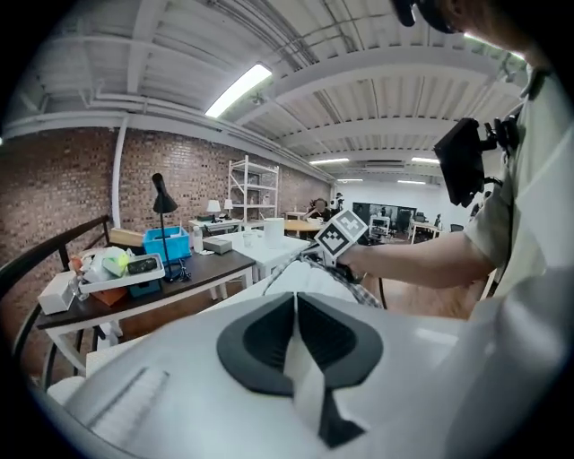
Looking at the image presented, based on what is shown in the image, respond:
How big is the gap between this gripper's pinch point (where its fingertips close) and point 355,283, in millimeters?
237

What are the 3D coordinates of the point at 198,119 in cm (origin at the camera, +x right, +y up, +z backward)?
(-158.0, 182.6, -169.3)

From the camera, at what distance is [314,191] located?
19.757ft

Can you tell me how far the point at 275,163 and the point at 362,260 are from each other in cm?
422.3

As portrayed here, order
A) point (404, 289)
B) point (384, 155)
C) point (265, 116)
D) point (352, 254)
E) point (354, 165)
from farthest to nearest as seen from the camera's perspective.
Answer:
point (354, 165)
point (384, 155)
point (265, 116)
point (404, 289)
point (352, 254)

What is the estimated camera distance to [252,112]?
1831mm

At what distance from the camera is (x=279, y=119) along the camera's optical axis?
257.1 centimetres

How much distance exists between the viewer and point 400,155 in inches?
122.33

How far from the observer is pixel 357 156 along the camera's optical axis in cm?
383.2

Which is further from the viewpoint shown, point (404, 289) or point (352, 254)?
point (404, 289)

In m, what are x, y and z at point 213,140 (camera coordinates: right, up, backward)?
(-1.626, 1.793, -2.320)

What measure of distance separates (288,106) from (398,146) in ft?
10.866

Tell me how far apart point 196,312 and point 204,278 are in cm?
102.3

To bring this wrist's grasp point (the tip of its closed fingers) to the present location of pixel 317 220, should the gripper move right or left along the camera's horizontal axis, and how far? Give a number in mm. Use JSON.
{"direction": "right", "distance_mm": 470}

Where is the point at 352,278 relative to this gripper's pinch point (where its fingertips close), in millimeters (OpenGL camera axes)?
(133, -68, -178)

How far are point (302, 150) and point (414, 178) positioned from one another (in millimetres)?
4688

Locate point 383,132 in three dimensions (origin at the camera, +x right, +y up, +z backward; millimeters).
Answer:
(1865, 1908, -2107)

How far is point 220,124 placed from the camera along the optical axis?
2.005 meters

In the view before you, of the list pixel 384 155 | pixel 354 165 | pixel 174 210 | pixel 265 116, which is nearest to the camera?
pixel 174 210

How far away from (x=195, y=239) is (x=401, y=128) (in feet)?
11.953

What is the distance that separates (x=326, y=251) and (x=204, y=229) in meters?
2.041

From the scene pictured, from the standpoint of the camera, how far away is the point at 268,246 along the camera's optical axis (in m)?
1.052

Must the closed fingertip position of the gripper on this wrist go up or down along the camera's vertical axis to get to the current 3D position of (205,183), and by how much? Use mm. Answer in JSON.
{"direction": "up", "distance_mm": 925}

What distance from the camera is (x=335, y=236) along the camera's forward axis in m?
0.256

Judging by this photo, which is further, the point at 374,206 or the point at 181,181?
the point at 374,206

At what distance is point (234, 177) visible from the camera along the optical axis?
2.912 m
